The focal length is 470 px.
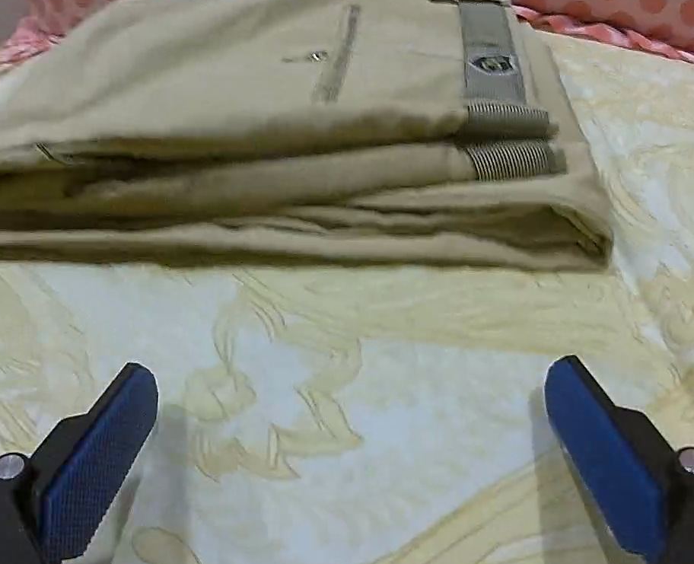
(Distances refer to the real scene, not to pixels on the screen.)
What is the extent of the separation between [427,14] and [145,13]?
0.649 ft

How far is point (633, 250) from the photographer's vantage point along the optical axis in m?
0.146

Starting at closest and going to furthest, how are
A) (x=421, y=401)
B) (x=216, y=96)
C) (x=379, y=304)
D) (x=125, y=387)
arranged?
(x=125, y=387)
(x=421, y=401)
(x=379, y=304)
(x=216, y=96)

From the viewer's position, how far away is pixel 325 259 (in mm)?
157

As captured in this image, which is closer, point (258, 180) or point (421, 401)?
point (421, 401)

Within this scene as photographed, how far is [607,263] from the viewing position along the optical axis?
145 mm

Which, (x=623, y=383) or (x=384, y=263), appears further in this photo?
(x=384, y=263)

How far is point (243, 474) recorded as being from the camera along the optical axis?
0.352 ft

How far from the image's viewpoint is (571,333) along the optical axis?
0.422 feet

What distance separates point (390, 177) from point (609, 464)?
0.112 meters

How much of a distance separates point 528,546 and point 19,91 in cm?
33.9

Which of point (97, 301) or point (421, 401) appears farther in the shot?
point (97, 301)

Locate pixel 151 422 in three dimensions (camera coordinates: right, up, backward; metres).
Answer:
(-0.049, -0.036, -0.107)

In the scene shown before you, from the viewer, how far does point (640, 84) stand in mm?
250

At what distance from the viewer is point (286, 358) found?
0.429 feet

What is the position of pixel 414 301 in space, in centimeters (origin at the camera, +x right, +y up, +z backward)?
(2.0, -0.6, -14.3)

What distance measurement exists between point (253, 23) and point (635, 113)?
0.235 meters

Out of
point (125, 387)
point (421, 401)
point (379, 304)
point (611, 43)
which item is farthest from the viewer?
point (611, 43)

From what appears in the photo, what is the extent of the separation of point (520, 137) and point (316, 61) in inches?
4.76

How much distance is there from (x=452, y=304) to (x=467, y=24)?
185 mm

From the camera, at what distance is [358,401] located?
0.396 feet

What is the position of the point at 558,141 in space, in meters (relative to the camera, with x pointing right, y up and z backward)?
(0.081, 0.052, -0.160)

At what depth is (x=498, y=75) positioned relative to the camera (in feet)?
0.666
